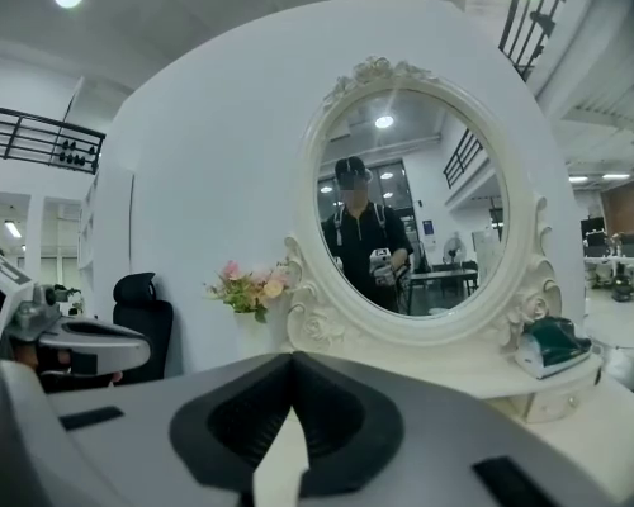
Which lies at the greater depth: the spot at pixel (460, 222) or the spot at pixel (349, 157)? Tell me briefly.
My answer is the spot at pixel (349, 157).
What's the distance from my viewpoint to the spot at pixel (141, 148) in m? Round it. Tell me briefly.
About 0.96 metres.
Is it the spot at pixel (159, 190) or the spot at pixel (334, 314) that's closer to the camera? Tell me briefly.
The spot at pixel (334, 314), I think.
